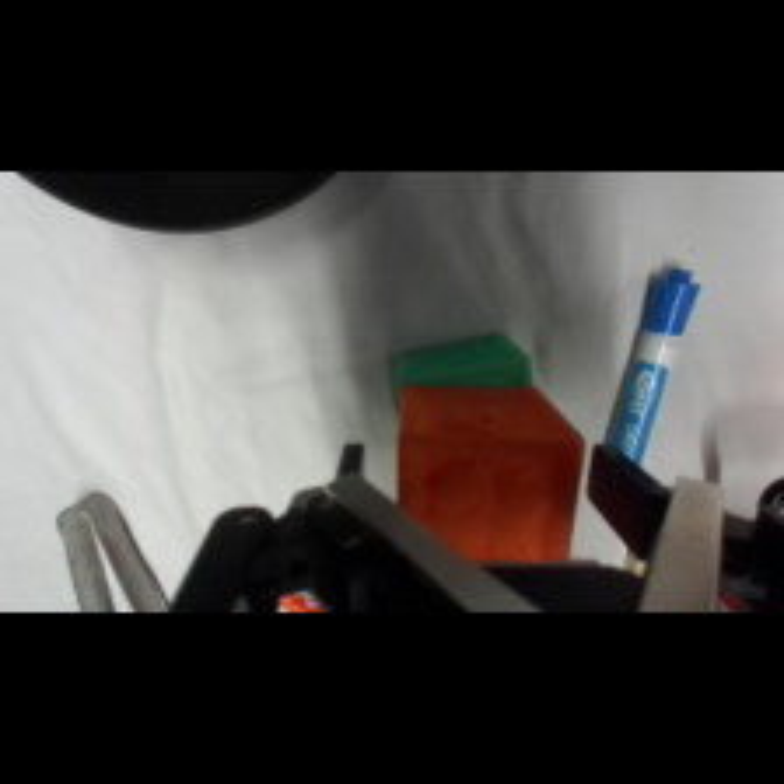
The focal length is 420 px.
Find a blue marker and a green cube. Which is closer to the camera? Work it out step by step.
Blue marker: at (652, 369), depth ≈ 20.5 cm
Green cube: at (460, 365), depth ≈ 18.3 cm
Comparison: 18.3 < 20.5
Closer to the camera: green cube
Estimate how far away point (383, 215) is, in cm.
20.1
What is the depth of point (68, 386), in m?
0.23
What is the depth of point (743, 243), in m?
0.20
